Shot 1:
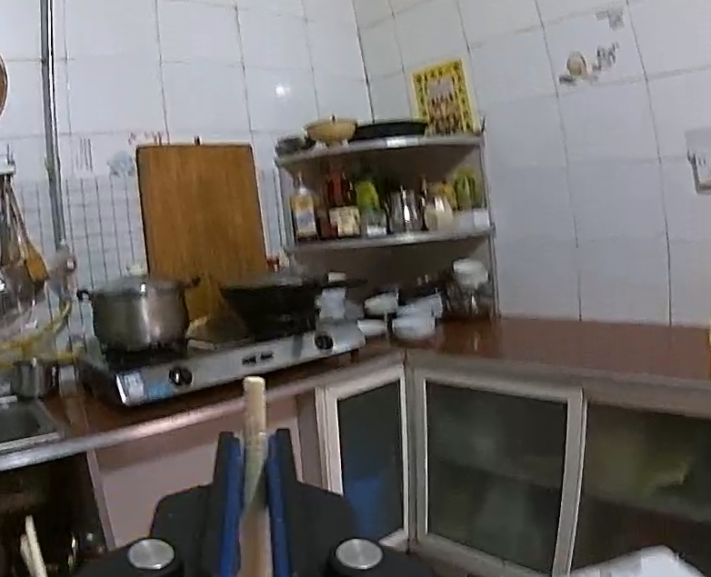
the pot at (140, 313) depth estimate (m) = 1.25
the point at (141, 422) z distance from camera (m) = 1.06
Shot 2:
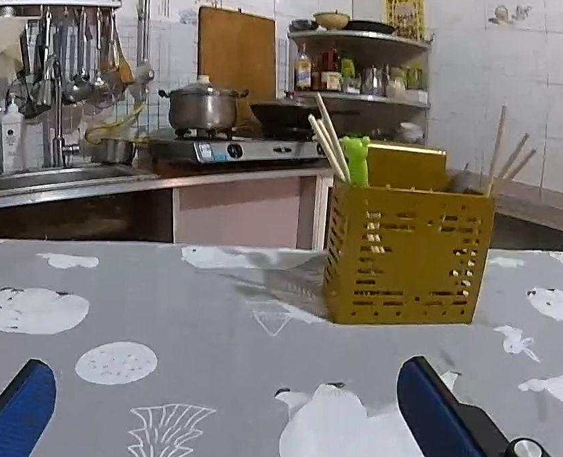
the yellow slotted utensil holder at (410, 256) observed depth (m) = 0.37
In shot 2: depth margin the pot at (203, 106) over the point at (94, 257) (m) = 0.89
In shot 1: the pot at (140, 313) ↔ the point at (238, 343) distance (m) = 0.27
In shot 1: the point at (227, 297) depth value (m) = 1.53
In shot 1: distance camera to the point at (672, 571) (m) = 0.44
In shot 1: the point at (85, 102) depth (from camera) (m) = 1.50
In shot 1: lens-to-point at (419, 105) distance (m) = 2.13
